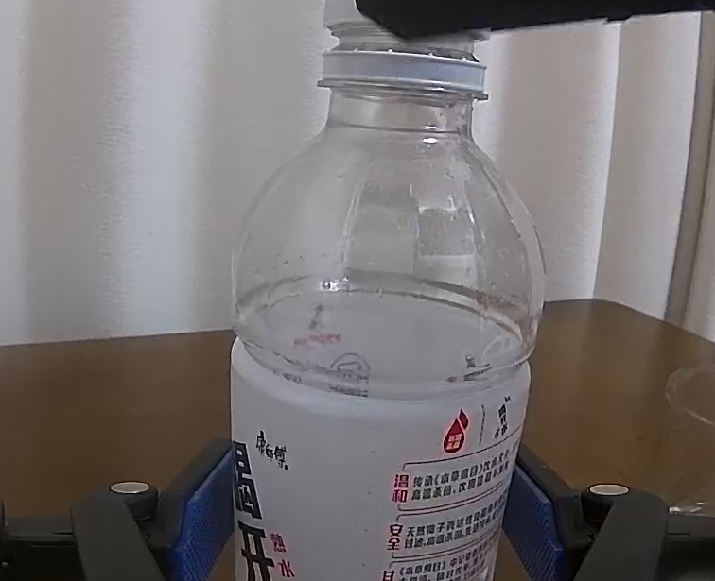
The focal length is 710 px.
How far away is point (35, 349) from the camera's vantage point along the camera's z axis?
0.425 meters

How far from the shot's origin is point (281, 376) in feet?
0.382

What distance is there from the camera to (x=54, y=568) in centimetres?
8.8

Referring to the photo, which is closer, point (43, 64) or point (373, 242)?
point (373, 242)

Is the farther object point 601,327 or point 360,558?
point 601,327

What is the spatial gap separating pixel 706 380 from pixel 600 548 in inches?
6.50

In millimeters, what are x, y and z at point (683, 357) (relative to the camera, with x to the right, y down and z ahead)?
(249, 51, 502)

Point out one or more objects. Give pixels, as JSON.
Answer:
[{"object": "clear plastic water bottle", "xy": [383, 332]}]

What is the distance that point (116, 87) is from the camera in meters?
0.438

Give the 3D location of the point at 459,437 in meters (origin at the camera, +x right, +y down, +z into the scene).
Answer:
(0.017, 0.024, 0.114)

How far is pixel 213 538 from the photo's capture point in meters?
0.116

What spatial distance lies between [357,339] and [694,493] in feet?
0.461

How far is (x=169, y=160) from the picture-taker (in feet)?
1.559

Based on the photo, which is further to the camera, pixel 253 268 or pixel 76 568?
pixel 253 268

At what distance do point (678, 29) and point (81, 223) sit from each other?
0.585m

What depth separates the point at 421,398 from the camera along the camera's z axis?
11.1 cm

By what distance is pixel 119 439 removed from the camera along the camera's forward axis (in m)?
0.325

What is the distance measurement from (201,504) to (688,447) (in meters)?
0.151
